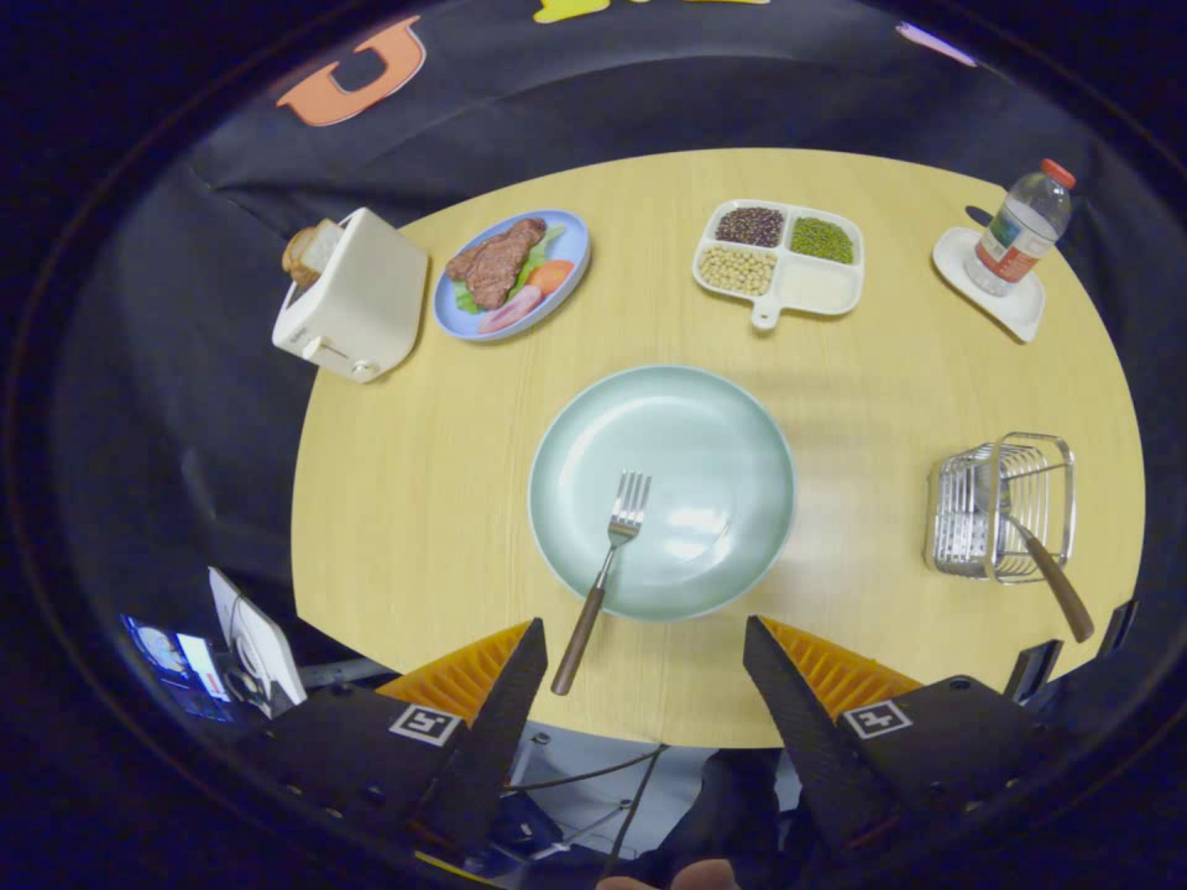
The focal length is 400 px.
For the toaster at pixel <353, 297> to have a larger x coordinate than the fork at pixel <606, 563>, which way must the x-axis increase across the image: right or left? left
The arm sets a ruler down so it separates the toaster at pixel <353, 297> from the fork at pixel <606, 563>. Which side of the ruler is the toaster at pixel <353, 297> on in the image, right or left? left
